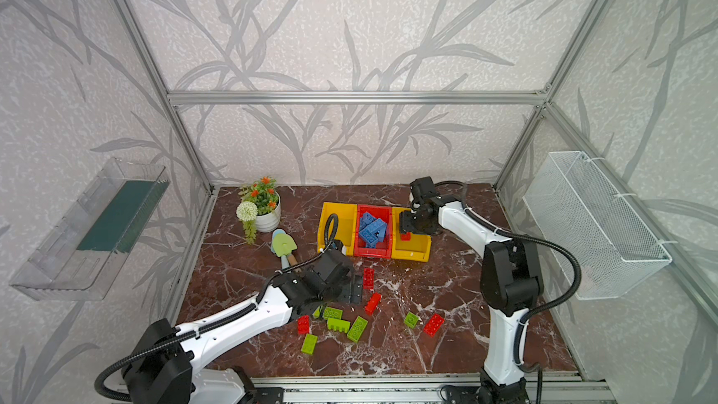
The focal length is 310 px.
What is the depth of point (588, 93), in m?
0.832
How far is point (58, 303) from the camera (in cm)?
62.3
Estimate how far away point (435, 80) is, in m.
0.947
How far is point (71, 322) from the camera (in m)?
0.651
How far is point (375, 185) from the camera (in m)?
1.243
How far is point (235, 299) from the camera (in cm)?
93.1
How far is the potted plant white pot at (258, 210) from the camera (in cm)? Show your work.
Opposite edges: (237, 217), (280, 202)
Actual size ≈ 14.9 cm
Size in the image = √((280 − 237)² + (217 − 202)²) = 46 px
Depth = focal length × actual size / size in the image = 310 × 14.9 / 46 = 100.4 cm
